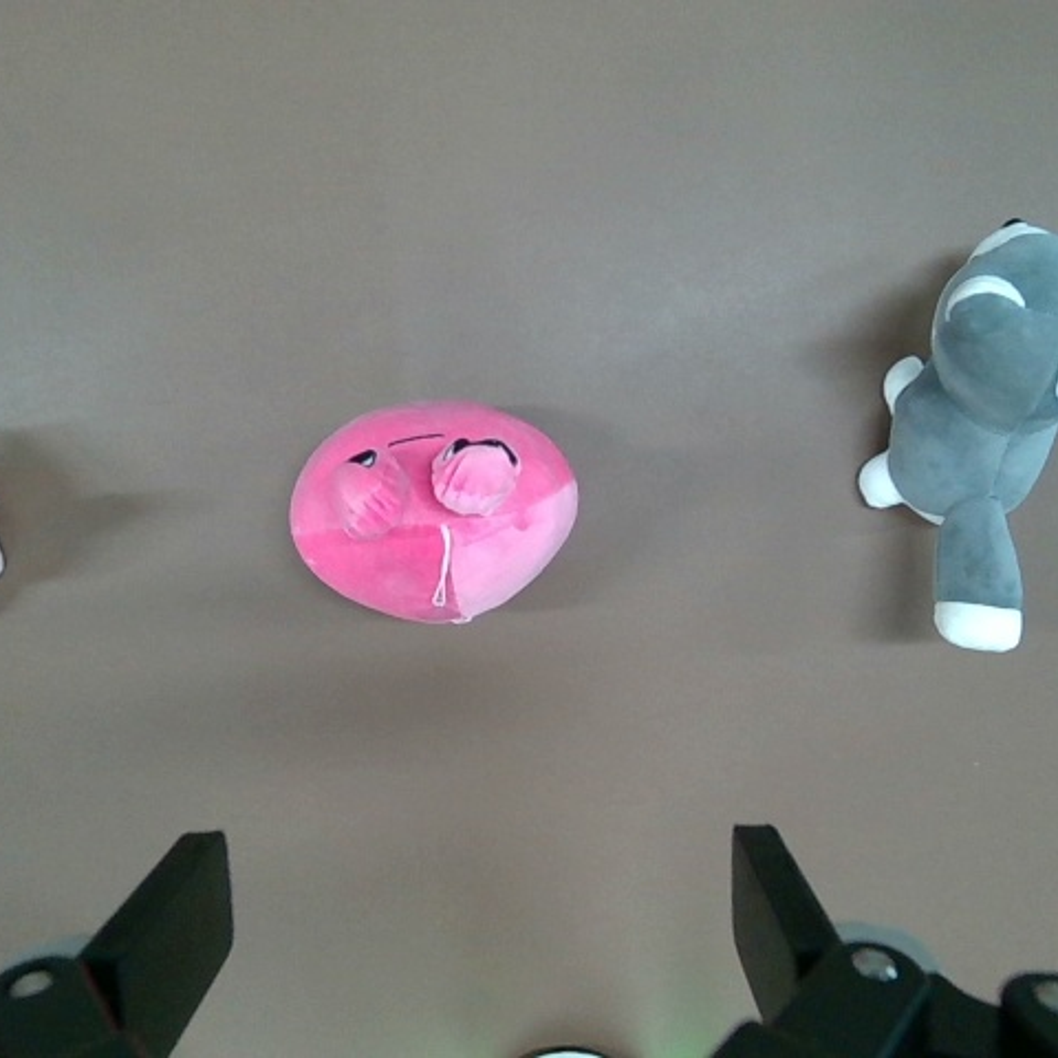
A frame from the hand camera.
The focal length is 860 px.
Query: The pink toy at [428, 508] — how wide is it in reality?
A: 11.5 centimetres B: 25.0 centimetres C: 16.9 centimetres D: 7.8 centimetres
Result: C
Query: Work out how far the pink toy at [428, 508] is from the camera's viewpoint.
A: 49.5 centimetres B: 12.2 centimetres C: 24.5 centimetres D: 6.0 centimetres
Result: A
